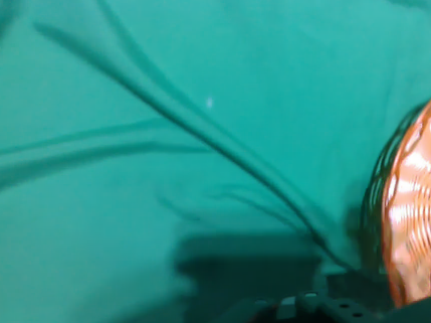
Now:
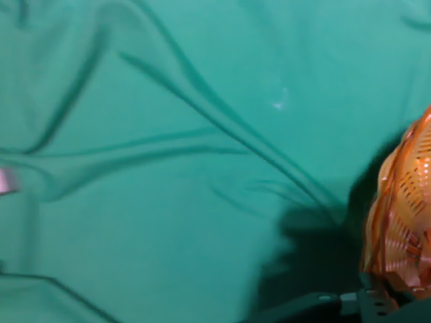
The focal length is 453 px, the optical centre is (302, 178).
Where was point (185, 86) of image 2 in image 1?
[124, 66]
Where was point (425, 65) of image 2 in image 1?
[410, 48]
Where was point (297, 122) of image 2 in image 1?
[268, 112]
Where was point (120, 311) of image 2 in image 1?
out of view
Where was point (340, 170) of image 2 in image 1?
[320, 169]
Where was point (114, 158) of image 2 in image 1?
[25, 161]
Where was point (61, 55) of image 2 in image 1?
out of view
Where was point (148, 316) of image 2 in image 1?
out of view
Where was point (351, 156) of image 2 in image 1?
[332, 152]
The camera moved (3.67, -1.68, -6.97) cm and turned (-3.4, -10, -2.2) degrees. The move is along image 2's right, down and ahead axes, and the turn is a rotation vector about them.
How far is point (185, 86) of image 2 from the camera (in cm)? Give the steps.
In image 1: (124, 66)
Lens distortion: small
With the camera's turn undone = (124, 66) rotated by (3.4, 10, 2.2) degrees = (213, 38)
Parallax in y = 38 - 86 = -48 px
Pixels from centre = 38 - 178 = -140 px
Depth = (focal length * move down - pixels from centre * move ahead) / parallax = (453 * (-1.68) - (-140) * (-6.97)) / (-48) = (-761.04 - 975.8) / (-48) = -1736.84 / (-48) = 36.2 cm
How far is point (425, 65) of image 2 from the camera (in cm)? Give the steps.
In image 1: (410, 48)
Lens distortion: small
With the camera's turn undone = (410, 48) rotated by (3.4, 10, 2.2) degrees = (507, 15)
Parallax in x = 507 - 425 = 82 px
Pixels from centre = 507 - 302 = 205 px
Depth = (focal length * move right - pixels from centre * move ahead) / parallax = (453 * 3.67 - 205 * (-6.97)) / 82 = (1662.51 - (-1428.85)) / 82 = 3091.36 / 82 = 37.7 cm
